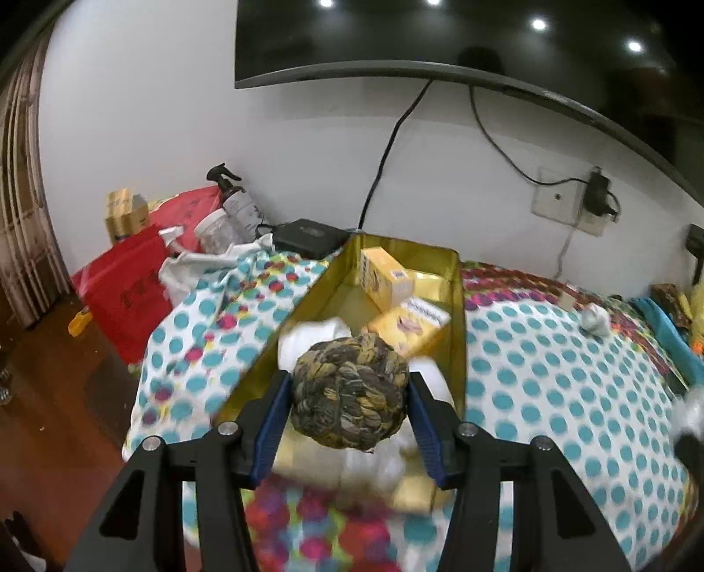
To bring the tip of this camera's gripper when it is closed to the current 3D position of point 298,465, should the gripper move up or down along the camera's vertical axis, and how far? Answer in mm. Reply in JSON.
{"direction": "down", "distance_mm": 64}

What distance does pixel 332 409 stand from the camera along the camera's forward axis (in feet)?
0.294

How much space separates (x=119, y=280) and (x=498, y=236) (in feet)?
1.996

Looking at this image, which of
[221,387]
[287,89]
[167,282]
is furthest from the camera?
[287,89]

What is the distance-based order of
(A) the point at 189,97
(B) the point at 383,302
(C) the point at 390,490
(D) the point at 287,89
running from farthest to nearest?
(A) the point at 189,97 → (D) the point at 287,89 → (B) the point at 383,302 → (C) the point at 390,490

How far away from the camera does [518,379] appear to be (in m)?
0.239

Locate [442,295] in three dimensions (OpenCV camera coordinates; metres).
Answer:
(0.132, -0.011, 0.359)

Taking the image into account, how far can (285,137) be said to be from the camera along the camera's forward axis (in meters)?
0.432

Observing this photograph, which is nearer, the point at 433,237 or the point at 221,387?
the point at 221,387

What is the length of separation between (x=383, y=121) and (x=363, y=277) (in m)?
0.273

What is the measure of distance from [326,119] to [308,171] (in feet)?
0.357

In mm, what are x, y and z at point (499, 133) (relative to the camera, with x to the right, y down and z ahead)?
(245, -274, 321)

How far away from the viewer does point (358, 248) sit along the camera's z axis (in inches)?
15.46

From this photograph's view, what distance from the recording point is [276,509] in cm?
14.4

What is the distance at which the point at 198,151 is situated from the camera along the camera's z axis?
0.486 metres

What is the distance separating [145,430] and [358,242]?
358 millimetres

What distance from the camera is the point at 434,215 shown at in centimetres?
44.2

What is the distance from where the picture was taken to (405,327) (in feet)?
0.830

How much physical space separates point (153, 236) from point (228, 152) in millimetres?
264

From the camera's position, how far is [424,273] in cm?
39.1

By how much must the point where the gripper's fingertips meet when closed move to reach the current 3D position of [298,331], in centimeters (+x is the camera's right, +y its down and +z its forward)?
(-4.1, -1.0, 9.5)

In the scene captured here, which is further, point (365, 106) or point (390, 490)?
point (365, 106)

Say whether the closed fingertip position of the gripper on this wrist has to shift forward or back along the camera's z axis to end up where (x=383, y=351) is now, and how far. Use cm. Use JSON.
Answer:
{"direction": "back", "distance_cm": 1.9}

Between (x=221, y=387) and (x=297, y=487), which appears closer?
(x=297, y=487)

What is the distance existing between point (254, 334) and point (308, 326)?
3.80 inches

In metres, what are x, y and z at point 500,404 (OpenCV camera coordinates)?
(0.148, 0.097, 0.217)

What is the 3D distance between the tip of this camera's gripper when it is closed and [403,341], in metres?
0.119
